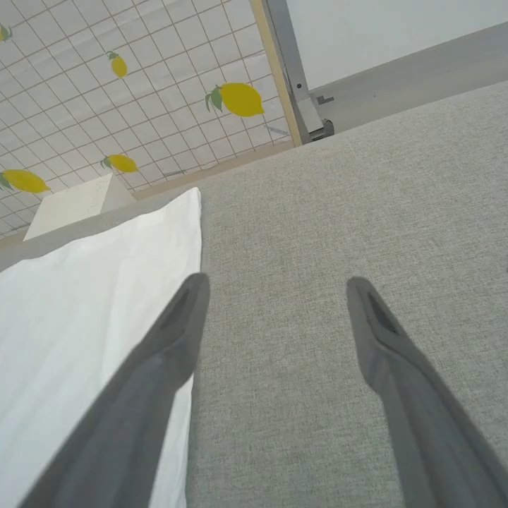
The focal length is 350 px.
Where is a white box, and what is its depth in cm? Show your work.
Location: (75, 204)
Edges: (33, 218), (125, 187)
Size in pixels = √((125 − 33)² + (218 − 187)²) = 97 px
True size ≈ 23.6 cm
Depth = focal length × true size ÷ size in pixels = 350 × 23.6 ÷ 97 = 85.2 cm
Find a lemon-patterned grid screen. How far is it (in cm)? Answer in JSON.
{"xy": [25, 85], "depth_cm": 66.6}
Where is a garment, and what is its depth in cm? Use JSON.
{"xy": [25, 339], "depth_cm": 27.0}
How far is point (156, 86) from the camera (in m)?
0.69
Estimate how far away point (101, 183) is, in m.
0.83
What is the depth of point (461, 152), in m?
0.26
